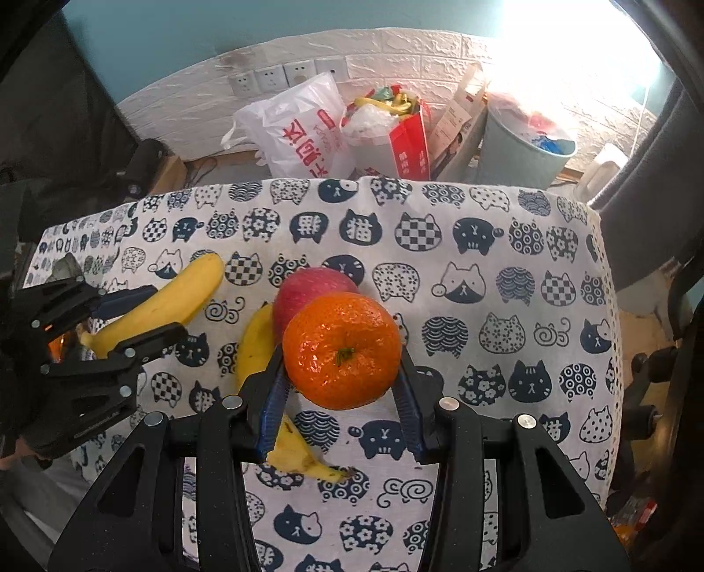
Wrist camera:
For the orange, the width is 43 mm.
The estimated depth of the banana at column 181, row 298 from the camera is 173 mm.
